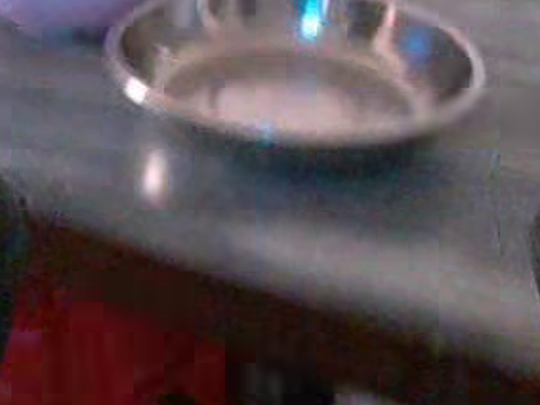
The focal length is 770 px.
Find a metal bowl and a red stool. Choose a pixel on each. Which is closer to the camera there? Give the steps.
Metal bowl: at (306, 65), depth ~ 35.7 cm
Red stool: at (86, 369), depth ~ 58.9 cm
Comparison: 35.7 < 58.9
Closer: metal bowl
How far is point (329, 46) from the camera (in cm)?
36.5
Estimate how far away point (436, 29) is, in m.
0.349
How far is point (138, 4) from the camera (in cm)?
36.8
